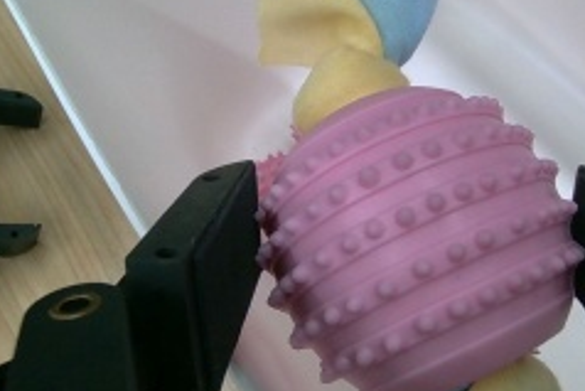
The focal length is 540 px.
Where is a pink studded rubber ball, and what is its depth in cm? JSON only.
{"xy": [419, 252], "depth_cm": 7.8}
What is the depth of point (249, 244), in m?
0.094
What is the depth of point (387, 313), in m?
0.079
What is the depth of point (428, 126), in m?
0.086
